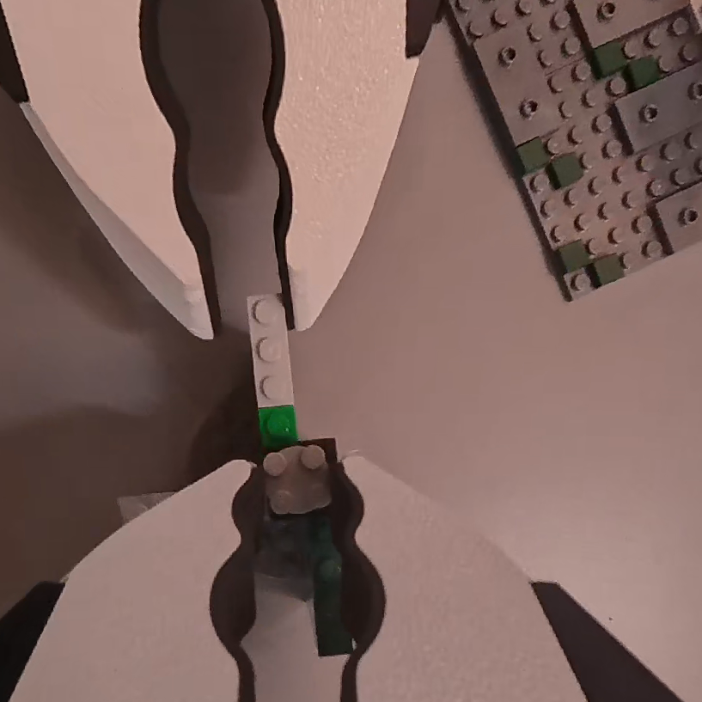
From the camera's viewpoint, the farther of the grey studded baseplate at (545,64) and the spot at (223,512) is the grey studded baseplate at (545,64).
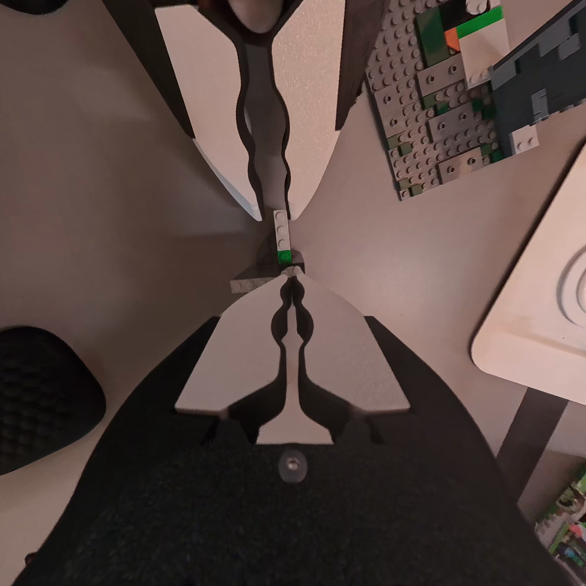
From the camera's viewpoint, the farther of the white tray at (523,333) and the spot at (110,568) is the white tray at (523,333).
